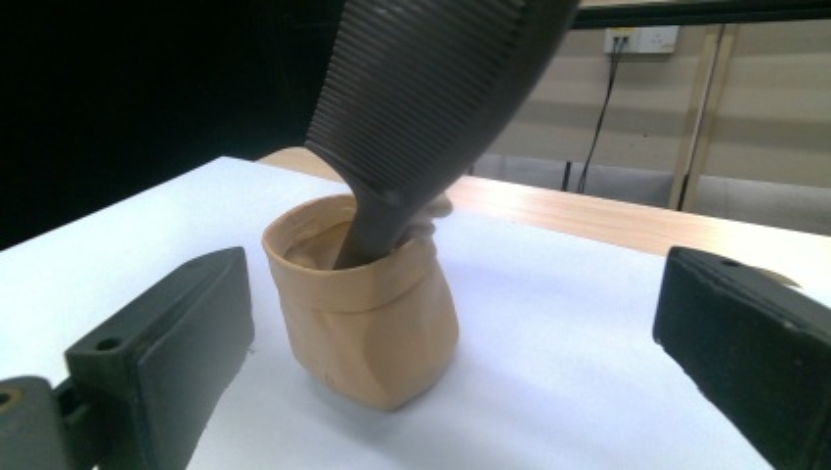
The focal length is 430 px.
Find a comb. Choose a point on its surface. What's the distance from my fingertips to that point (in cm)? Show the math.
Where the fingertips would meet: pixel (448, 266), depth ≈ 11.2 cm
Comb: pixel (439, 61), depth ≈ 9.8 cm
Ahead = object depth - fingertip depth = 9.8 - 11.2 = -1.4 cm
Right of the fingertips ≈ -0.3 cm
Down from the fingertips ≈ -4.8 cm
Distance = √(ahead² + right² + down²) = √((-1.4)² + (-0.3)² + (-4.8)²) = 5.0 cm
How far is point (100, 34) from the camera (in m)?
0.942
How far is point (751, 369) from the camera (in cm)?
7.0
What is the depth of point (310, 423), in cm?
19.2
